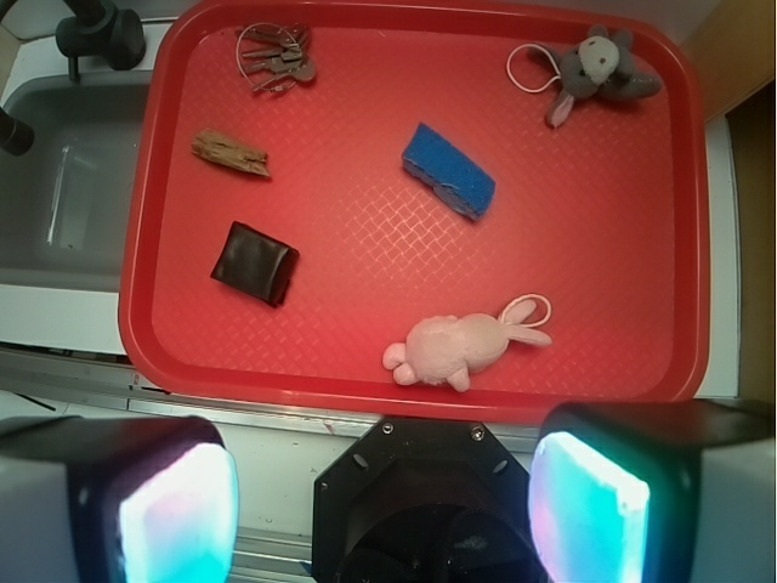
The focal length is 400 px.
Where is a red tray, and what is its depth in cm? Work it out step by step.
Position in the image: (679, 243)
Opposite edges: (136, 182), (707, 229)
Size in pixels = sqrt((707 - 136)**2 + (229 - 182)**2) = 573 px
True size ~ 41.4 cm
Depth = focal length * true size / size in pixels = 400 * 41.4 / 573 = 28.9 cm
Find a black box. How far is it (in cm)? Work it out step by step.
Position in the image: (255, 262)
Opposite edges: (223, 249), (290, 281)
Size in pixels = sqrt((290 - 223)**2 + (281 - 249)**2) = 74 px
True size ~ 4.9 cm
Depth = focal length * true size / size in pixels = 400 * 4.9 / 74 = 26.5 cm
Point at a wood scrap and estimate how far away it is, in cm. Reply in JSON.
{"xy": [230, 154], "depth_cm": 28.1}
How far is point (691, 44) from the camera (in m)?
0.276
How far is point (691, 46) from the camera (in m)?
0.277
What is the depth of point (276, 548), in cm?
27.9
